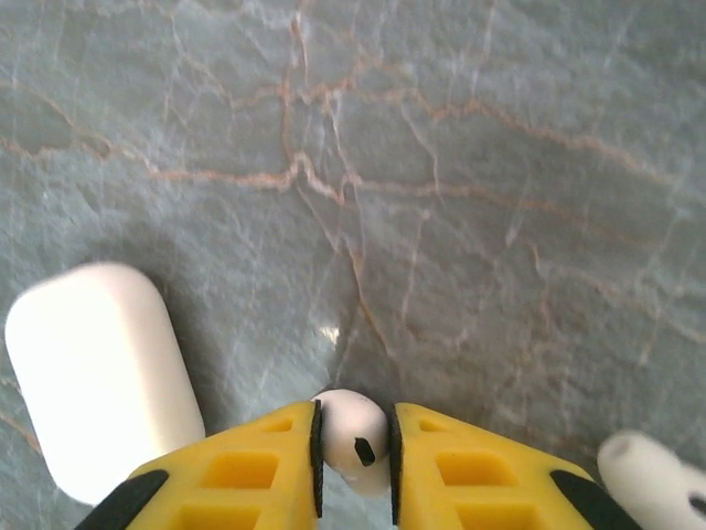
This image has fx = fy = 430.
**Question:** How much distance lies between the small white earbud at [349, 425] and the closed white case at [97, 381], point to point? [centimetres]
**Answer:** approx. 5.8 centimetres

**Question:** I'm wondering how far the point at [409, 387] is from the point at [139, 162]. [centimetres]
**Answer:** approx. 8.5 centimetres

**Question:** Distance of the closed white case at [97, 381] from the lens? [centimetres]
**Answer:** approx. 9.7 centimetres

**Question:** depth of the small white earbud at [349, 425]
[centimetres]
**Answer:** approx. 8.7 centimetres

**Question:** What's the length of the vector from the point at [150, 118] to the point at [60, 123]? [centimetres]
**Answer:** approx. 3.1 centimetres

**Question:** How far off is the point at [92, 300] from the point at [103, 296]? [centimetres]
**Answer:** approx. 0.3 centimetres

